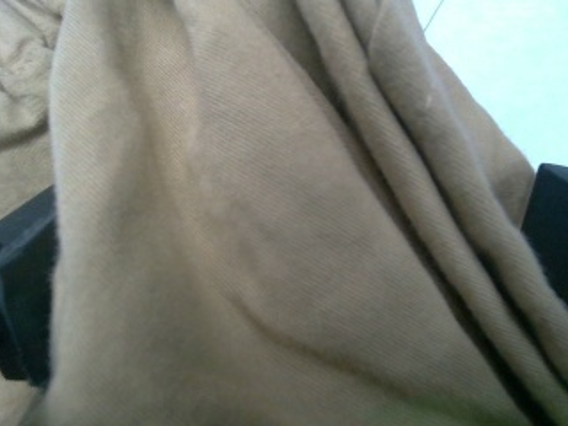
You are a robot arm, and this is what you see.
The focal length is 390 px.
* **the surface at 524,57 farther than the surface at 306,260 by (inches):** 1.4
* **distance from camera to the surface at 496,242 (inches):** 3.2
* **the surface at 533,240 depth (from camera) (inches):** 3.3
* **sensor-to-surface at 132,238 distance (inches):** 3.0
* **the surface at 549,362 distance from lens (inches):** 3.2
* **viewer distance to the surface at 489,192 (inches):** 3.3
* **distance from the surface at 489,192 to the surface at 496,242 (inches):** 0.4
